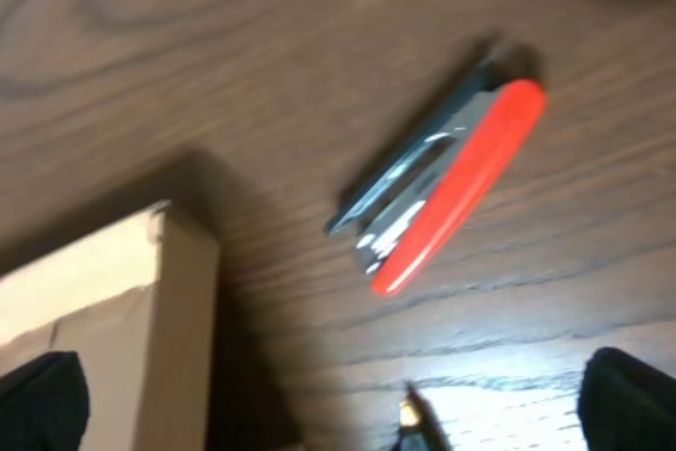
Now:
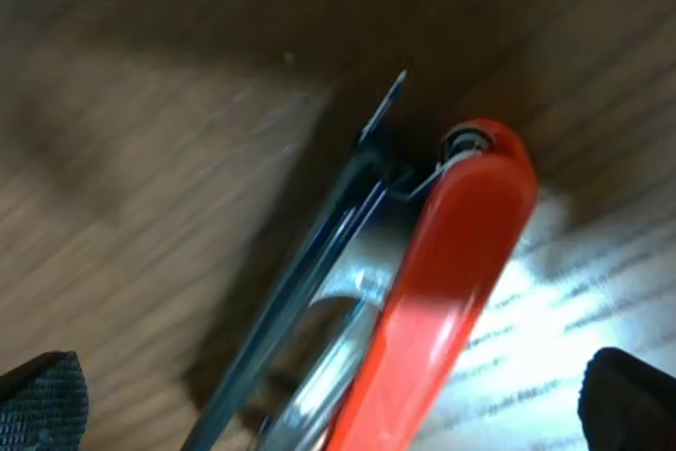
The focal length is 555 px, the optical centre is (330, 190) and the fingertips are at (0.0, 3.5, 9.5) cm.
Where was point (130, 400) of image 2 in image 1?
[302, 204]
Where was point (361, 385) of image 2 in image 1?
[438, 187]
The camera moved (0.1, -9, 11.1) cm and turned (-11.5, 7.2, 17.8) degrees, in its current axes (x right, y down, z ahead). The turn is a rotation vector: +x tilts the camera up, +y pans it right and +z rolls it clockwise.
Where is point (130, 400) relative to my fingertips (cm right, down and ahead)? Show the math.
Match in image 1: (302, 204)
Lens distortion: small
With the camera's turn undone = (302, 204) rotated by (11.5, -7.2, -17.8) degrees = (220, 112)
Shift in y = 112 - 400 = -288 px
Pixels from centre = 112 - 190 = -78 px
Depth = (focal length × move down - pixels from centre × move ahead) / shift = (555 × (-9) - (-78) × 11.1) / (-288) = (-4995 - (-865.8)) / (-288) = -4129.2 / (-288) = 14.3 cm
Right of the camera = (x - centre x) × depth / focal length = (130 - 330) × 14.3 / 555 = -5.2 cm
Down from the camera = (y - centre y) × depth / focal length = (400 - 190) × 14.3 / 555 = 5.4 cm
Offset = (right, down, depth) - fingertips = (-5.2, 5.4, 14.3) - (0.0, 3.5, 9.5) = (-5.2, 1.9, 4.8) cm
Would closing now pinch that exact spot? no
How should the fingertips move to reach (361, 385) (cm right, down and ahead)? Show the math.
Match in image 1: (438, 187)
Lens distortion: small
With the camera's turn undone = (438, 187) rotated by (11.5, -7.2, -17.8) degrees = (346, 54)
Shift in y = 54 - 385 = -331 px
Pixels from centre = 54 - 190 = -136 px
Depth = (focal length × move down - pixels from centre × move ahead) / shift = (555 × (-9) - (-136) × 11.1) / (-331) = (-4995 - (-1509.6)) / (-331) = -3485.4 / (-331) = 10.5 cm
Right of the camera = (x - centre x) × depth / focal length = (361 - 330) × 10.5 / 555 = 0.6 cm
Down from the camera = (y - centre y) × depth / focal length = (385 - 190) × 10.5 / 555 = 3.7 cm
Offset = (right, down, depth) - fingertips = (0.6, 3.7, 10.5) - (0.0, 3.5, 9.5) = (0.6, 0.2, 1.0) cm
Would closing now pinch that exact spot? maybe
